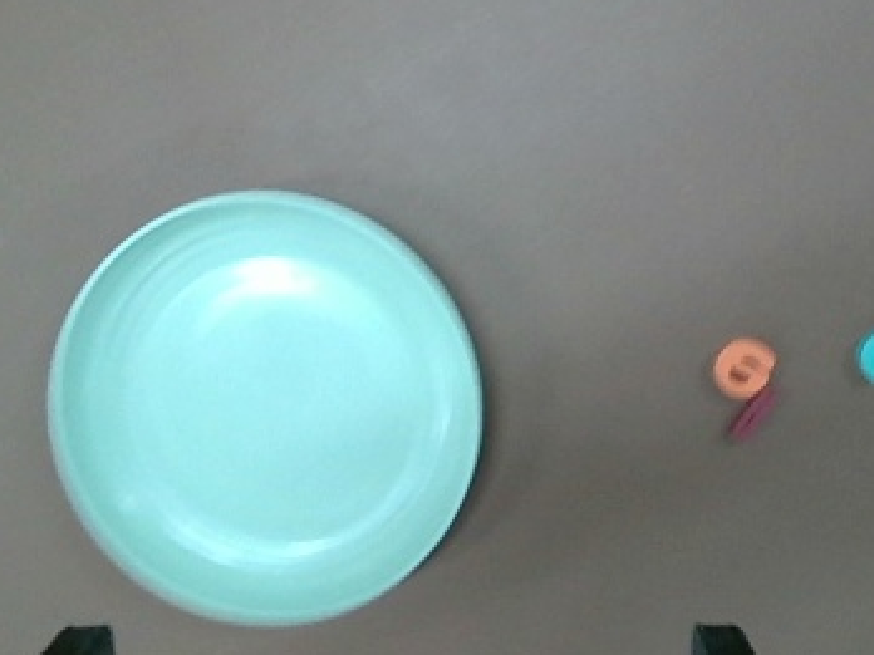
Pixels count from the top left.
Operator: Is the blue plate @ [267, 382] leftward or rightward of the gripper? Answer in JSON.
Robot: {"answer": "left"}
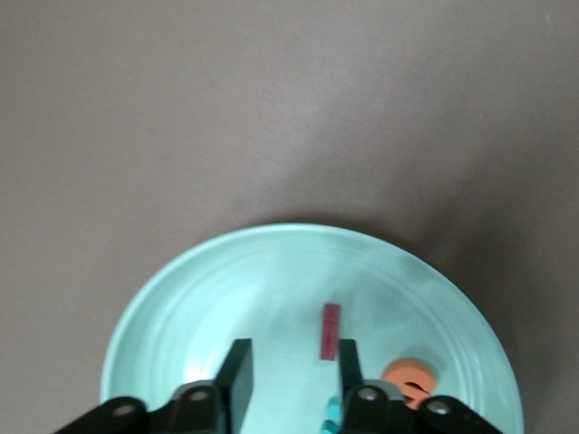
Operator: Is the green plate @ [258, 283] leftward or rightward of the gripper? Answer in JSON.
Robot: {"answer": "left"}
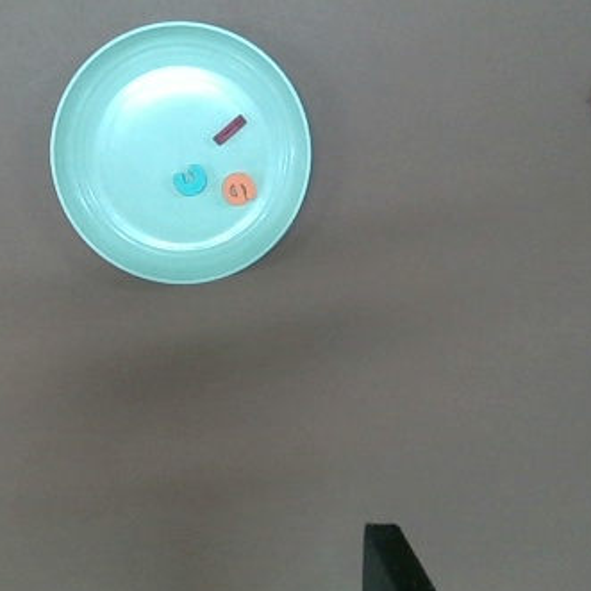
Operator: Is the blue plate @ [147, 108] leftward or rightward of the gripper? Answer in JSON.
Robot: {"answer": "left"}
